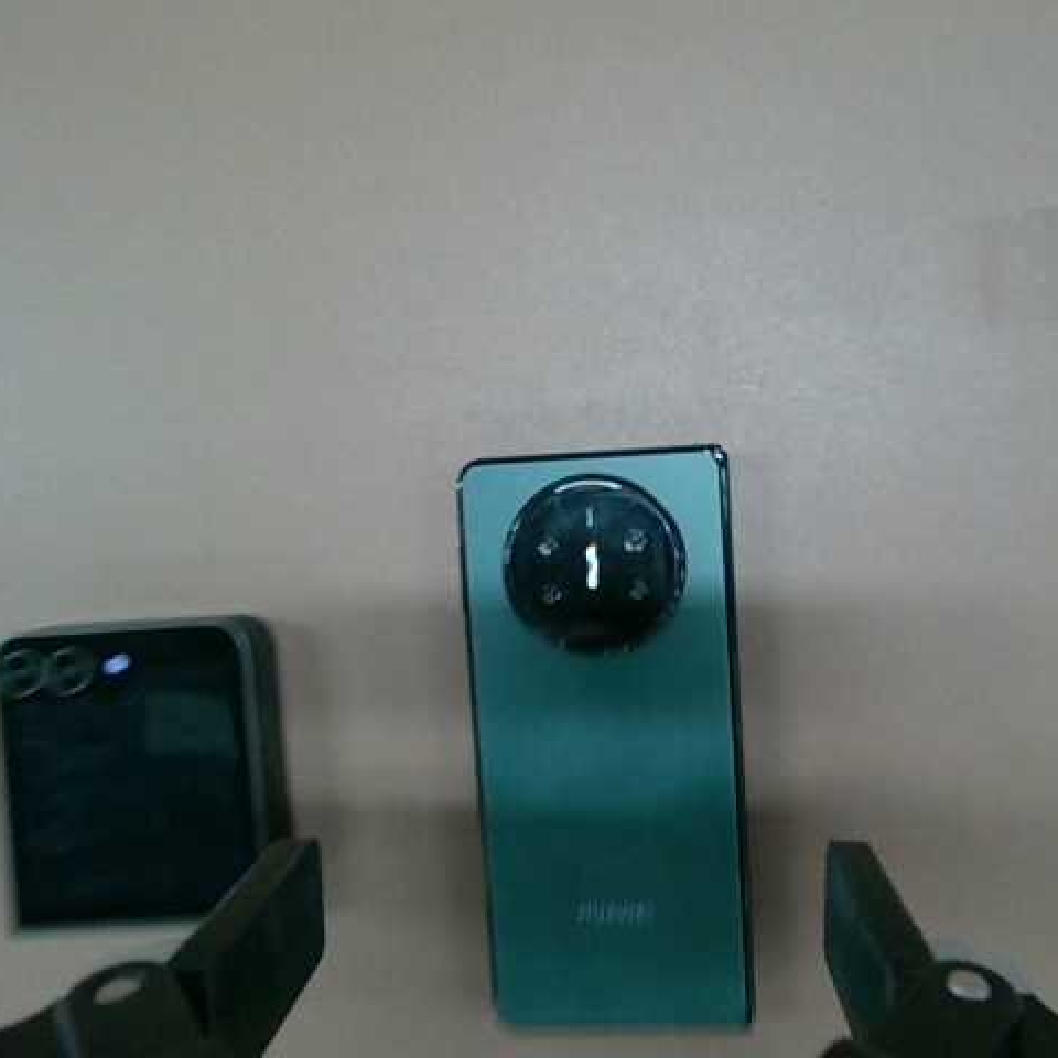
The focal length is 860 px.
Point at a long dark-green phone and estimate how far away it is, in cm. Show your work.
Position in the image: (611, 728)
Endpoints: (475, 749), (739, 735)
Size in the image = √((739 − 475)² + (749 − 735)²) = 264 px
True size ≈ 6.6 cm
Depth = focal length × true size / size in the image = 860 × 6.6 / 264 = 21.5 cm
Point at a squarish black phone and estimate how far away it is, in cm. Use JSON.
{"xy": [131, 772], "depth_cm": 22.3}
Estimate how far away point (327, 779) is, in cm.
23.8
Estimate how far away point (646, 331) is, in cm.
22.6
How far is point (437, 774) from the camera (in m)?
0.237
